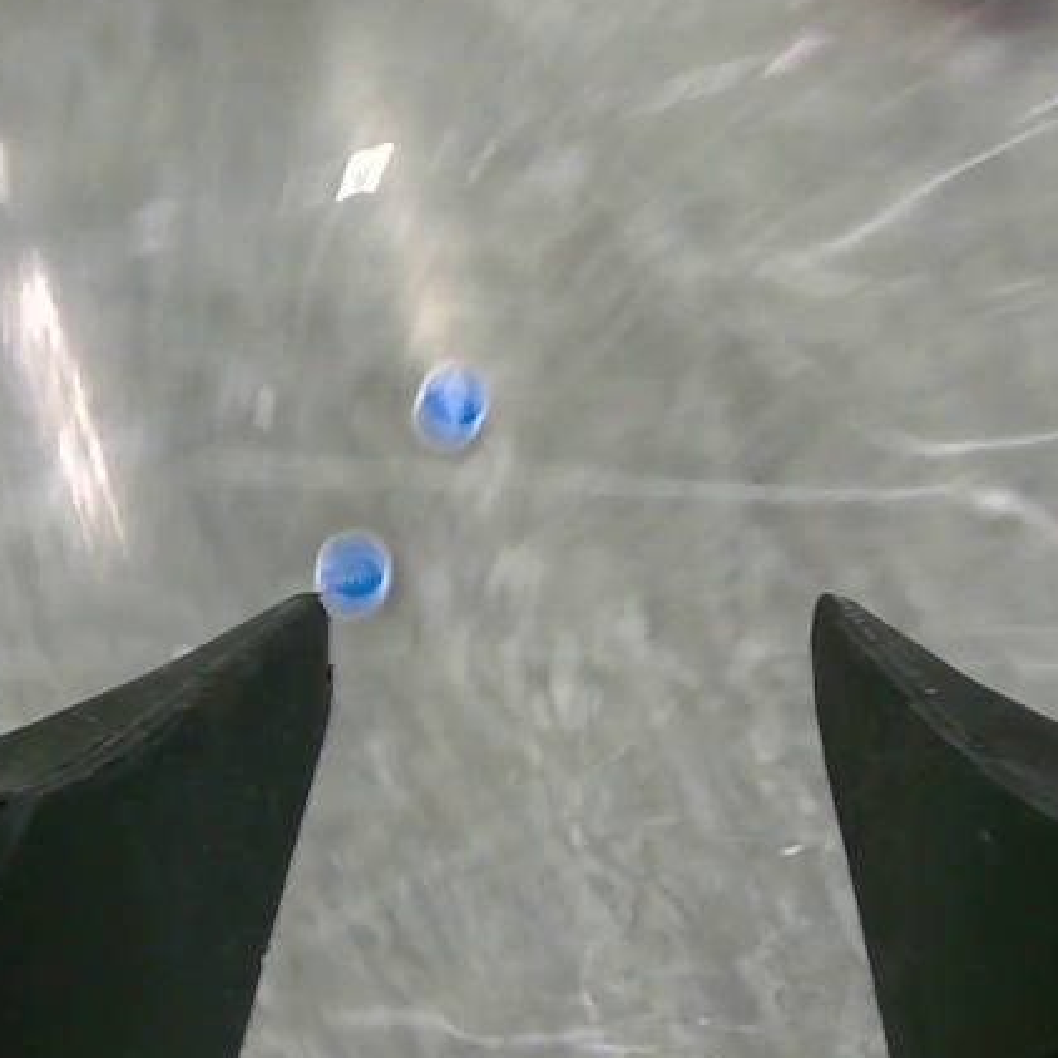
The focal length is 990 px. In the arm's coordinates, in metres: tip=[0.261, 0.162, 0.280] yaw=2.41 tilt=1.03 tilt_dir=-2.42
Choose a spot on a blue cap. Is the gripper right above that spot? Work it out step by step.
Blue cap: pixel (352, 560)
Going straight down, the gripper lands at: (471, 634)
Offset right in the image ≈ -0.049 m
Offset up in the image ≈ 0.030 m
Image right, in the arm's axes = (cos(yaw), sin(yaw)) = (cos(2.41), sin(2.41)) = (-0.744, 0.668)
Image up, in the arm's axes = (-sin(yaw), cos(yaw)) = (-0.668, -0.744)
Move = offset right × image right + offset up × image up = -0.049 × (-0.744, 0.668) + 0.030 × (-0.668, -0.744) = (0.016, -0.055) m
Target = tip + move = (0.261, 0.162) + (0.016, -0.055) = (0.277, 0.107) m
Length of the move = √(0.016² + (-0.055)²) = 0.057 m
Lined up (within 0.02 m)? 0.057 ≥ 0.02, so no
